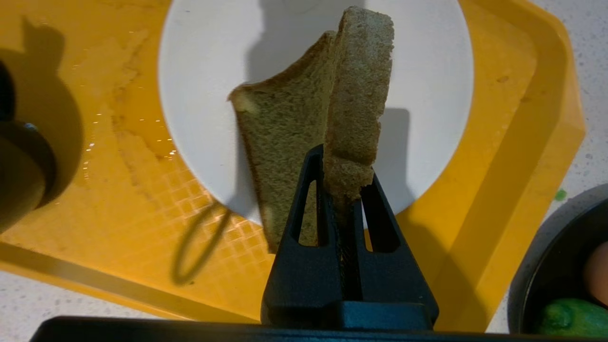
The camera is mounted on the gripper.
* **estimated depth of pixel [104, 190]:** 206 mm.
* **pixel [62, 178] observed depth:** 201 mm.
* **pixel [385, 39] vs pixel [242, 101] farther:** Pixel [242, 101].
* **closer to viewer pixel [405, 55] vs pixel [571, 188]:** Pixel [405, 55].
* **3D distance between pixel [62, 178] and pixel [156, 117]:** 75 mm.
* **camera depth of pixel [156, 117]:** 201 mm.
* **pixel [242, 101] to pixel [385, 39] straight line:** 110 mm.
